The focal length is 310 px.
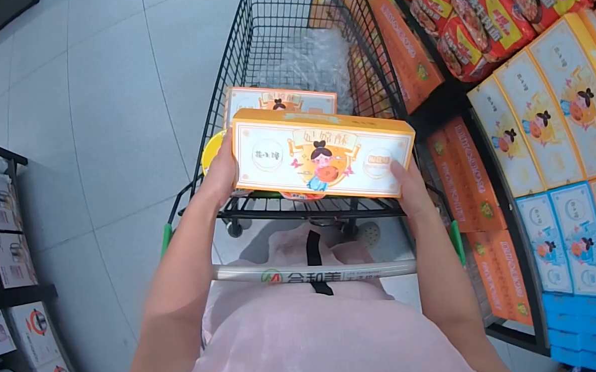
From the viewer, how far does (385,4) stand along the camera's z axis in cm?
80.1

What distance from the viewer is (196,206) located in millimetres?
430

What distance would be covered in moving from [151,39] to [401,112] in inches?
59.99

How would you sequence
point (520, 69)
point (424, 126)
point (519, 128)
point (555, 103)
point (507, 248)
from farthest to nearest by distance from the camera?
point (424, 126) > point (507, 248) > point (519, 128) > point (520, 69) > point (555, 103)

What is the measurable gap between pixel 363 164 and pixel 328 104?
1.091ft

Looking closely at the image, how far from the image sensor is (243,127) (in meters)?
0.440

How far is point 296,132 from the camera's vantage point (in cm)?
44.3

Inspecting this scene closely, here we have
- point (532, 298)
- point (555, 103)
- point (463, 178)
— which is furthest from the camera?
point (463, 178)

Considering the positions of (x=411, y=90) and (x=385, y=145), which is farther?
(x=411, y=90)

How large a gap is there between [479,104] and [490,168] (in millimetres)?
165

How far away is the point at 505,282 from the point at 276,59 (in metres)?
1.088

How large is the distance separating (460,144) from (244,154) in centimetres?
64.0

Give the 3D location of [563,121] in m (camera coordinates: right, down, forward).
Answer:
(0.479, -0.099, 0.394)

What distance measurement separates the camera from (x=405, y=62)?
33.78 inches

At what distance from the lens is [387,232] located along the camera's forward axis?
56.96 inches

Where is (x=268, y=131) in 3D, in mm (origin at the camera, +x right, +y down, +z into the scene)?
(-42, -79, 443)

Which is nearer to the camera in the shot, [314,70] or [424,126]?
[424,126]

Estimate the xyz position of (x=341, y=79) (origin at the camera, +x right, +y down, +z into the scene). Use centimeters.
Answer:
(15.4, -37.5, 103.8)

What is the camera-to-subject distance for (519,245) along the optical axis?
2.081ft

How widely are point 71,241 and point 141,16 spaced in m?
1.464

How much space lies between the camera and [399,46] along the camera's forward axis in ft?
2.762

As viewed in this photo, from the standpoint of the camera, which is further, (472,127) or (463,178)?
(463,178)

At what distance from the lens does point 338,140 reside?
448 millimetres
